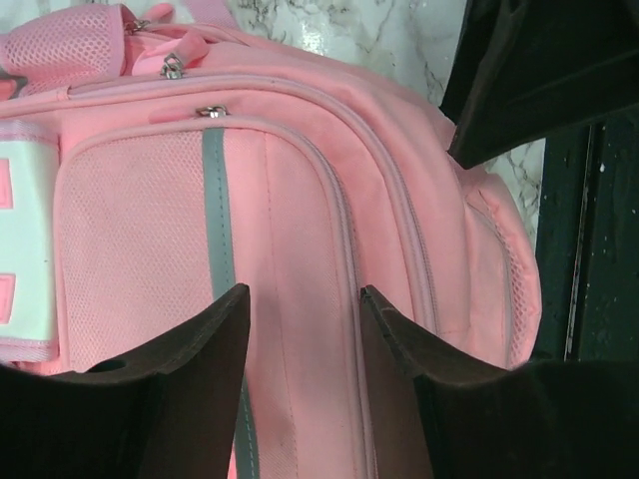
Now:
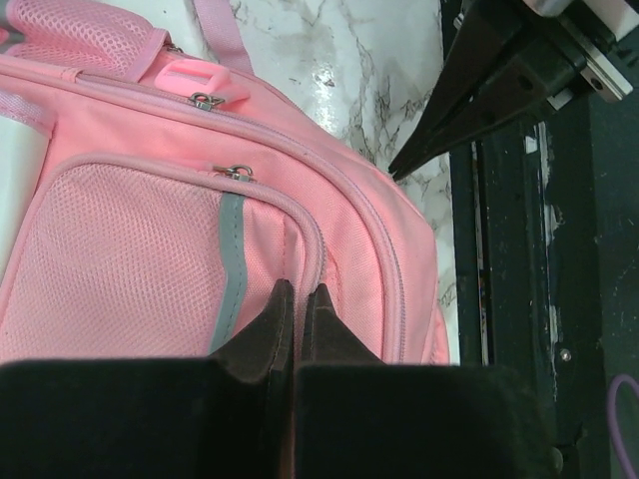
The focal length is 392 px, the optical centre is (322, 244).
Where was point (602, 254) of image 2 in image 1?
out of view
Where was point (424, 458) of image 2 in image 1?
on the gripper
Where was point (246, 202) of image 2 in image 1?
moved
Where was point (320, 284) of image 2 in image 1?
moved
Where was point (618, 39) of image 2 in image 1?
out of view
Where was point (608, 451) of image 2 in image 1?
out of view
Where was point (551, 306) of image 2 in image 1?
out of view
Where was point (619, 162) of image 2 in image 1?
out of view
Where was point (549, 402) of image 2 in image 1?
out of view
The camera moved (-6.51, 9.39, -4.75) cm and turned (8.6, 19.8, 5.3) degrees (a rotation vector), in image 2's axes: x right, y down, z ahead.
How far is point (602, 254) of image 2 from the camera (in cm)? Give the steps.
Same point in image 1: out of view, so can't triangulate
Depth by eye ≈ 38.9 cm
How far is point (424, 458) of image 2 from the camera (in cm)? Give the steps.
Same point in image 1: it moves with the camera, so can't triangulate
Depth by eye ≈ 2.9 cm
